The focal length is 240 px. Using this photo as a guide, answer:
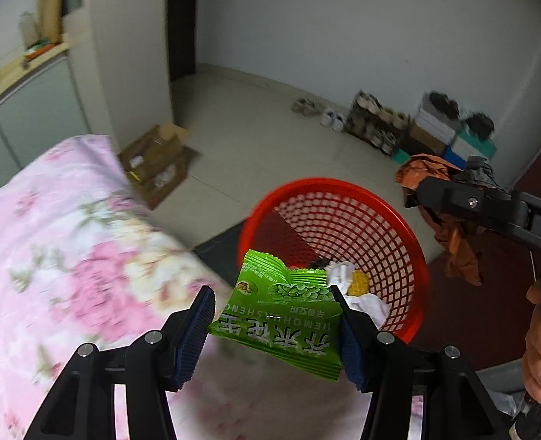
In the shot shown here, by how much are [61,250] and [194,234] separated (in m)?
0.816

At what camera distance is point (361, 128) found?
1503 millimetres

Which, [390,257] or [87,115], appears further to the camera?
[87,115]

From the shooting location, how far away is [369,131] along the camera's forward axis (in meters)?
1.480

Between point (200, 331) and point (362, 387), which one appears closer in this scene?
point (362, 387)

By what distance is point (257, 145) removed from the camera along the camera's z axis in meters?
1.346

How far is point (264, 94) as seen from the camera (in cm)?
176.0

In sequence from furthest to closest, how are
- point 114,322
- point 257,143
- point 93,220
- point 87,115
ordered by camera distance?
point 257,143 → point 87,115 → point 93,220 → point 114,322

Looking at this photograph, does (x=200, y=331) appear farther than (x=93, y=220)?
No

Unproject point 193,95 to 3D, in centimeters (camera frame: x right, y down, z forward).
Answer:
(-60.5, -99.6, 165.3)

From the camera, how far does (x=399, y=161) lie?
57.63 inches

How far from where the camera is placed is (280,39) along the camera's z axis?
148.0 centimetres

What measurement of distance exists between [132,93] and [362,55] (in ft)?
4.737

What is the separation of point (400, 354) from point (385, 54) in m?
1.776

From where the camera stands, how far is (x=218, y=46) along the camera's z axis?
172.4 cm

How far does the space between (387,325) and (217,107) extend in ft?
5.595

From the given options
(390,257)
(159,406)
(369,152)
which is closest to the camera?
(159,406)

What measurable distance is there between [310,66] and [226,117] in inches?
30.32

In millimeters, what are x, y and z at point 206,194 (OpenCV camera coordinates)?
(-299, -120, 1093)

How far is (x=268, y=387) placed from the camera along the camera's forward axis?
0.130 m

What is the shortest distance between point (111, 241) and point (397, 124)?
5.365ft

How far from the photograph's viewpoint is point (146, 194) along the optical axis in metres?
0.923

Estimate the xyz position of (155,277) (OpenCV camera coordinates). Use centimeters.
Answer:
(-8.8, 4.3, 16.6)
